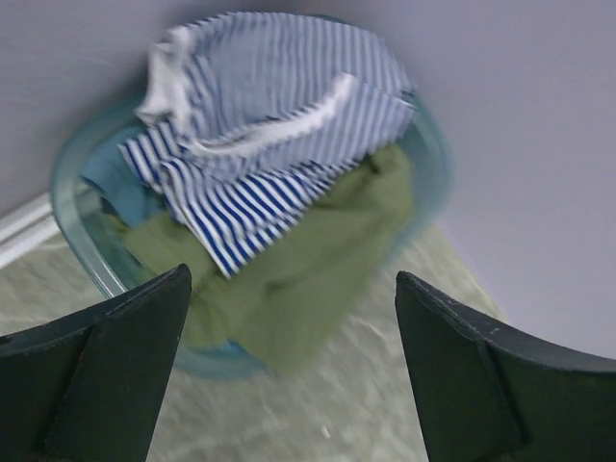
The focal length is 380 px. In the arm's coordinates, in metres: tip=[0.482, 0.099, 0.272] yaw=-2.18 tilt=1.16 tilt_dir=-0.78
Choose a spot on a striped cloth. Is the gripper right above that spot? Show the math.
Striped cloth: pixel (264, 105)
Where the gripper would land: (218, 304)
Offset right in the picture ≈ 0.022 m
Offset up in the picture ≈ 0.174 m
Picture right, in the arm's axes = (cos(yaw), sin(yaw)) = (cos(-2.18), sin(-2.18)) = (-0.572, -0.820)
Picture up, in the arm's axes = (-sin(yaw), cos(yaw)) = (0.820, -0.572)
Move = offset right × picture right + offset up × picture up = 0.022 × (-0.572, -0.820) + 0.174 × (0.820, -0.572) = (0.130, -0.118) m
Goal = tip + move = (0.482, 0.099) + (0.130, -0.118) = (0.612, -0.019) m
Length of the move = √(0.130² + (-0.118)²) = 0.176 m
Lined up (within 0.02 m)? 0.176 ≥ 0.02, so no
